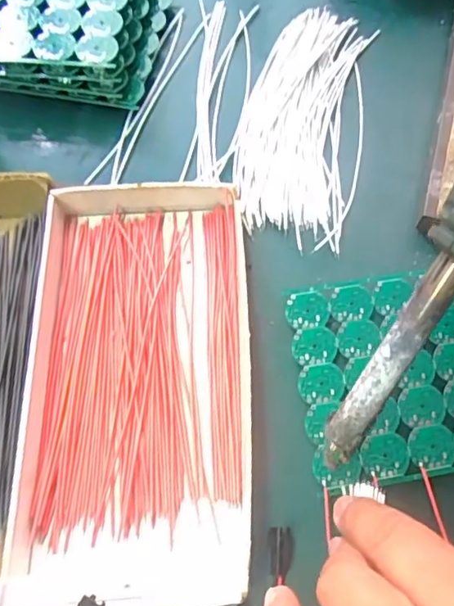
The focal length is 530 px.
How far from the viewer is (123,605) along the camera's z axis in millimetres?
221

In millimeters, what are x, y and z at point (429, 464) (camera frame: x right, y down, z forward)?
(91, 73, 225)

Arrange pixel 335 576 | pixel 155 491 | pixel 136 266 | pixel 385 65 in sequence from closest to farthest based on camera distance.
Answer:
pixel 335 576, pixel 155 491, pixel 136 266, pixel 385 65

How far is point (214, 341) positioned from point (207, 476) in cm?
6.1

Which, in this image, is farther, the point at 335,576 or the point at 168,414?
the point at 168,414

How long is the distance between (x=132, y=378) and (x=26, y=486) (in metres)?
0.061

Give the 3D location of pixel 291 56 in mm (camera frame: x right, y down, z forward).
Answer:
(40, -147, 316)

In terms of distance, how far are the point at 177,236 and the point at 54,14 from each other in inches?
5.56

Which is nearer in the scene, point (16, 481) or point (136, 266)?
point (16, 481)

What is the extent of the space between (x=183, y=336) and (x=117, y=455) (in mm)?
61

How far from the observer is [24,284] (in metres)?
0.277

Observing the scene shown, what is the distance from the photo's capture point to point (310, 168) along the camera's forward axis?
0.294 metres

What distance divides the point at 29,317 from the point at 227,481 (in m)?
0.123

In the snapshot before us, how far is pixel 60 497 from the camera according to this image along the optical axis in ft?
0.783

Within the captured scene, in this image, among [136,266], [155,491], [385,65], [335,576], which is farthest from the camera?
[385,65]

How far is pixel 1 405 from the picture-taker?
0.838 feet

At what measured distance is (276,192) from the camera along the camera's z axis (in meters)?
0.288

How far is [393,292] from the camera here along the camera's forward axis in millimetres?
257

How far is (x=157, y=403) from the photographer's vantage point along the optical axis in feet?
0.810

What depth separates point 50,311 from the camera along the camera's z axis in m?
0.272

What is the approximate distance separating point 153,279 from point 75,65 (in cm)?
12.6

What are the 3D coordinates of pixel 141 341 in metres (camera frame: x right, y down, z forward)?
(-0.038, 0.018, 0.257)

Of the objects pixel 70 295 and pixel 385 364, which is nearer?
pixel 385 364
